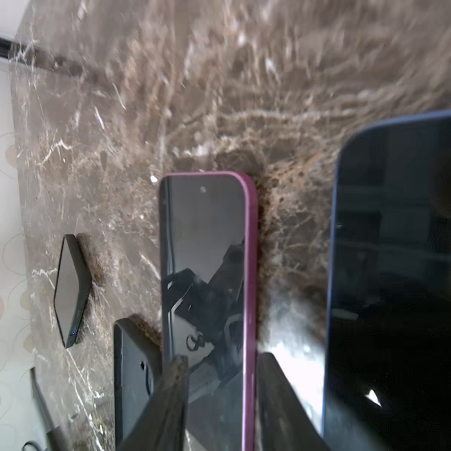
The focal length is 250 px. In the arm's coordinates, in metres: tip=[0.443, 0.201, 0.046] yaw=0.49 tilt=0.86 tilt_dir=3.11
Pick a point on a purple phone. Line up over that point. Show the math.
Purple phone: at (209, 202)
Spot straight below the gripper: (267, 337)
Gap right in the image ≈ -0.026 m
Gap up in the image ≈ 0.058 m
Image right, in the arm's axes = (cos(yaw), sin(yaw)) = (cos(0.49), sin(0.49)) = (0.882, 0.471)
Image up, in the arm's axes = (-sin(yaw), cos(yaw)) = (-0.471, 0.882)
Move = gap right × image right + gap up × image up = -0.026 × (0.882, 0.471) + 0.058 × (-0.471, 0.882) = (-0.050, 0.039) m
New position = tip + move = (0.443, 0.201) + (-0.050, 0.039) = (0.393, 0.240) m
Distance to move = √((-0.050)² + 0.039²) = 0.063 m
Already lined up (within 0.02 m)? 0.063 ≥ 0.02, so no
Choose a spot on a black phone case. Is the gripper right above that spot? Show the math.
Black phone case: at (136, 353)
Spot straight below the gripper: (267, 337)
Gap right in the image ≈ -0.112 m
Gap up in the image ≈ -0.049 m
Image right, in the arm's axes = (cos(yaw), sin(yaw)) = (cos(0.49), sin(0.49)) = (0.882, 0.471)
Image up, in the arm's axes = (-sin(yaw), cos(yaw)) = (-0.471, 0.882)
Move = gap right × image right + gap up × image up = -0.112 × (0.882, 0.471) + (-0.049) × (-0.471, 0.882) = (-0.076, -0.096) m
New position = tip + move = (0.443, 0.201) + (-0.076, -0.096) = (0.367, 0.105) m
Distance to move = √((-0.076)² + (-0.096)²) = 0.122 m
Lined up (within 0.02 m)? 0.122 ≥ 0.02, so no
